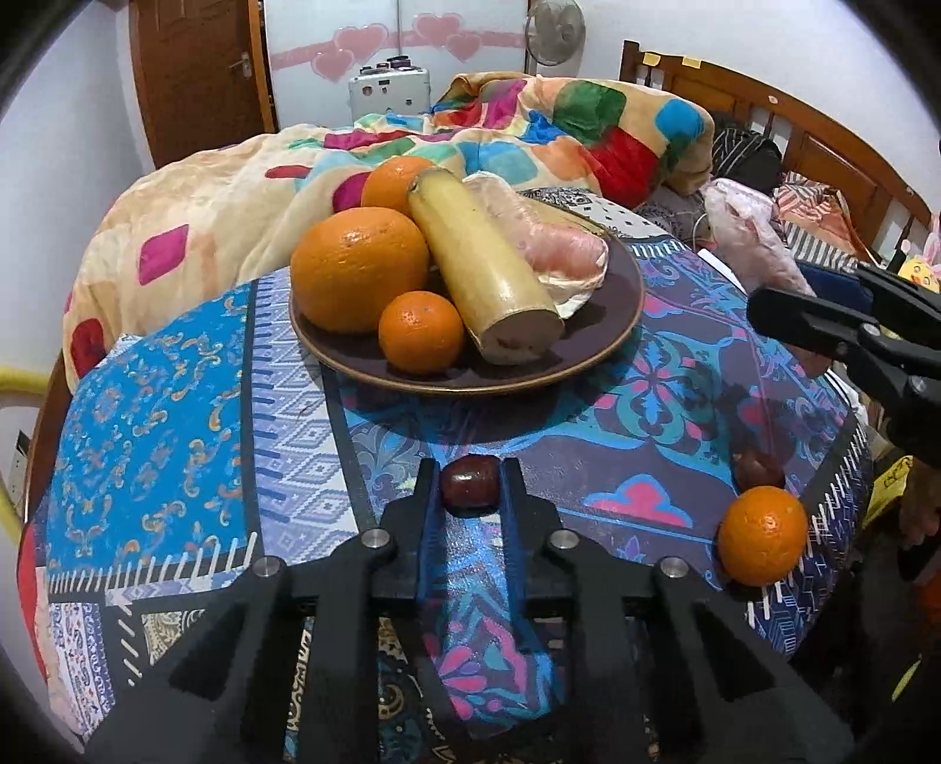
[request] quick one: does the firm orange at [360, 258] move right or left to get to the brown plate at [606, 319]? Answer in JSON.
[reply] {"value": "right"}
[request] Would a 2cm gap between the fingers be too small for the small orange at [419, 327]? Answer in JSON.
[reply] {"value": true}
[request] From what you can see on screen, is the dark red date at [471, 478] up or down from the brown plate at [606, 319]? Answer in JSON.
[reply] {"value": "down"}
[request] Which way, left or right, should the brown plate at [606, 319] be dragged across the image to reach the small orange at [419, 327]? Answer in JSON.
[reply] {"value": "left"}
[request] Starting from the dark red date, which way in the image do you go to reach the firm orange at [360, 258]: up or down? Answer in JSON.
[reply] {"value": "up"}
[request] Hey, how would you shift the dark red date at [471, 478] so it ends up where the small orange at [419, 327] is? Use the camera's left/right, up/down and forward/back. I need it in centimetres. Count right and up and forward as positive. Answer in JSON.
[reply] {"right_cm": -1.9, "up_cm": 5.1, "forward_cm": 1.4}
